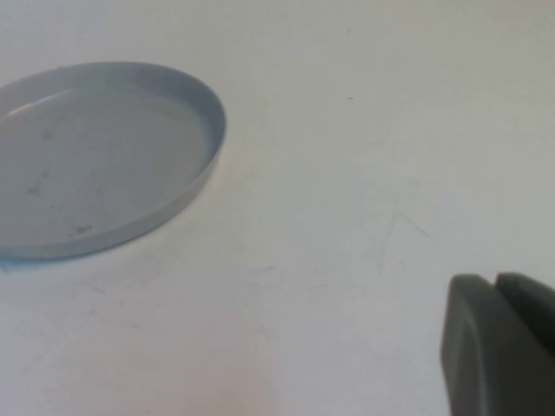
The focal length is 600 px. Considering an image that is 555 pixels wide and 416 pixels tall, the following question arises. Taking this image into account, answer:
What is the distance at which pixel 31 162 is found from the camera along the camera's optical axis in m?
0.387

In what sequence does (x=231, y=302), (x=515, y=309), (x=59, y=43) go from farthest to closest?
(x=59, y=43) > (x=231, y=302) > (x=515, y=309)

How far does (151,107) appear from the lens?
1.416 ft

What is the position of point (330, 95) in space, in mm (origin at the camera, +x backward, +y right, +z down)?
(-447, 39, -84)

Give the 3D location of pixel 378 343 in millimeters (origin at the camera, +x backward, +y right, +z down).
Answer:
(-287, 48, 64)

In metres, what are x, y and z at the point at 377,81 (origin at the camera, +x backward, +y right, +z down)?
(-0.462, 0.077, -0.097)

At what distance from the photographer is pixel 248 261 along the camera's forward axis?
12.76 inches

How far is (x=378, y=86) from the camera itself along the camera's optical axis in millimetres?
456

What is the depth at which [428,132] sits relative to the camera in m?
0.412

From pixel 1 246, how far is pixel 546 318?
28.9 centimetres

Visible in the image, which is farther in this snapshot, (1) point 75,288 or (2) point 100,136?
(2) point 100,136

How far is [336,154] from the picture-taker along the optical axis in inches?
15.50

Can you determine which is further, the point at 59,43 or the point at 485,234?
the point at 59,43

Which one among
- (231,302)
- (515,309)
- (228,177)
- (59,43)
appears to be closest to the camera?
(515,309)

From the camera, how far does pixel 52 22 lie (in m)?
0.538

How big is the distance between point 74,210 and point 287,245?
129mm

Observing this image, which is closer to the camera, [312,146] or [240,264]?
[240,264]

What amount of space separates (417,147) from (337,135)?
0.054 meters

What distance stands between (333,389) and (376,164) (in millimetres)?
165

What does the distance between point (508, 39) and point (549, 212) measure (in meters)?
0.219

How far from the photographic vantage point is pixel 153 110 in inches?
16.86

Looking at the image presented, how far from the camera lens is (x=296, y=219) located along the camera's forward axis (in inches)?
13.69

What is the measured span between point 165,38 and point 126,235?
9.72 inches
